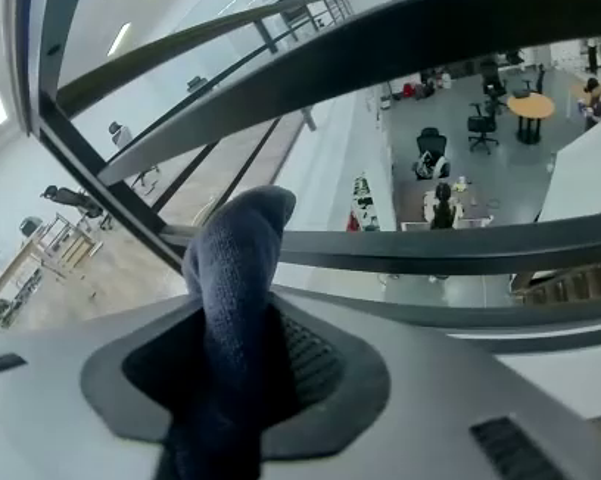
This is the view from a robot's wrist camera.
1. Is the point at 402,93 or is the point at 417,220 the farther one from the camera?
The point at 402,93.
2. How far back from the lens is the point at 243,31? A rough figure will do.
11 feet.
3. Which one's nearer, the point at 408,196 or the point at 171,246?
The point at 171,246.
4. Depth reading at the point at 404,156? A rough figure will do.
16 feet.
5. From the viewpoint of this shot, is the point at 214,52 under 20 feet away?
Yep.
